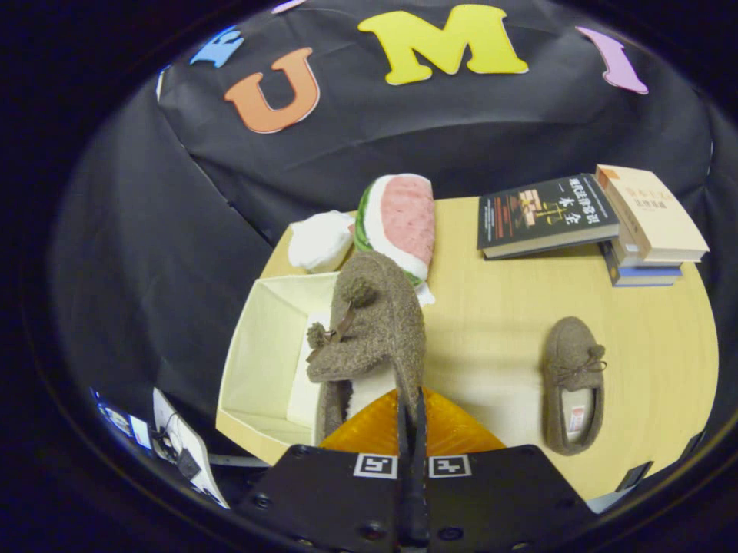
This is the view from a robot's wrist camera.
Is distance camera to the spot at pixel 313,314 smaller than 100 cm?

Yes

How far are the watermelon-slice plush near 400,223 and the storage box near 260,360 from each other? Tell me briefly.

My estimate is 38.3 cm.

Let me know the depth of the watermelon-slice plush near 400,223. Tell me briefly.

Maybe 42.0 cm.

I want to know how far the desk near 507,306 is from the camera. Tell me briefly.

Depth: 36.6 cm.

